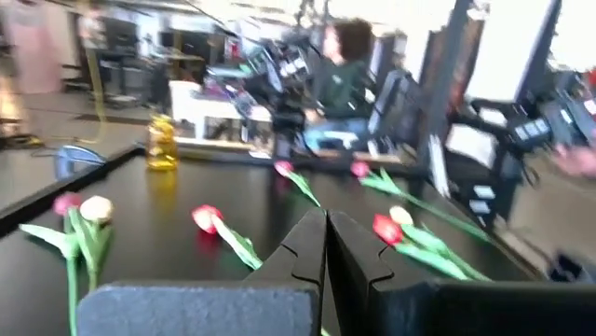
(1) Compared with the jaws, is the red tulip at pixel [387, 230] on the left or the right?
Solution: That's right.
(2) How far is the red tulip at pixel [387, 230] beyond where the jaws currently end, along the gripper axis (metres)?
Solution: Close to 0.307 m.
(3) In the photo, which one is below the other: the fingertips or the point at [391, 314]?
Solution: In the photo, the point at [391, 314] is below the fingertips.
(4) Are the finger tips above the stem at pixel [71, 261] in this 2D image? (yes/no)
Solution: Yes.
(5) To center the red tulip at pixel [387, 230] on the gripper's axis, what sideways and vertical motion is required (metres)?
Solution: Go 0.123 m to the right and 0.187 m down.
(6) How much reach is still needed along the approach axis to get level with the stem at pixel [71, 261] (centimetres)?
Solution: Roughly 19.1 cm ahead of the tips.
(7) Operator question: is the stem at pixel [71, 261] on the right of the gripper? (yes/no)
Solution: no
